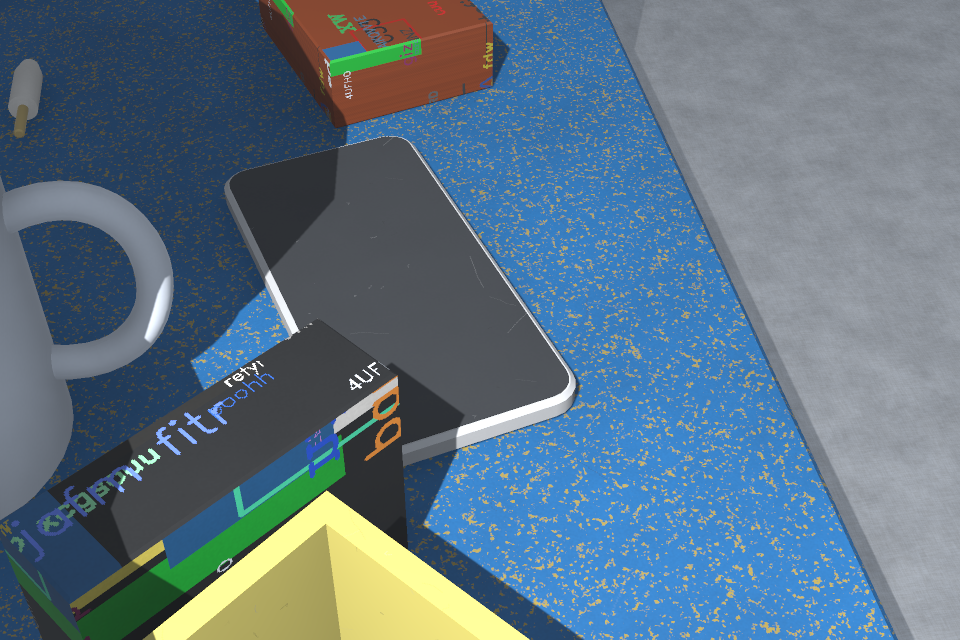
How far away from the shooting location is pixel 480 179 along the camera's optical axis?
45.4 centimetres

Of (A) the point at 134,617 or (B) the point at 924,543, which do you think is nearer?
(A) the point at 134,617

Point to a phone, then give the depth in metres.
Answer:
[401, 289], 0.397 metres

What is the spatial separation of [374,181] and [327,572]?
0.206 meters

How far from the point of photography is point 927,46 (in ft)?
7.039

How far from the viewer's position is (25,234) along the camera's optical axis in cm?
43.0

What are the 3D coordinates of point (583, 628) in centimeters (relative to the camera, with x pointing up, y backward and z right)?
(-7.8, -31.4, 2.6)

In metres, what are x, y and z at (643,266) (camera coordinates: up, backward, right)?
(0.018, -0.418, 0.055)

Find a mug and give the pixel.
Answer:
(28,338)

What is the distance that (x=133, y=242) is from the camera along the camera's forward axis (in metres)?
0.324

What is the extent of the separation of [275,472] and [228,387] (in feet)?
0.082

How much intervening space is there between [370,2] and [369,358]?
0.243m

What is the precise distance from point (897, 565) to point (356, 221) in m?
1.090

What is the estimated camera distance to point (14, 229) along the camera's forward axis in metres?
0.314

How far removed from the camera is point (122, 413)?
1.208ft

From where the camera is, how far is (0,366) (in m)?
0.316

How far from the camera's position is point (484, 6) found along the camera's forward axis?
0.547 meters

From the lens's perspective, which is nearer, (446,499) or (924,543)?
(446,499)

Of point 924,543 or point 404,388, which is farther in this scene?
point 924,543
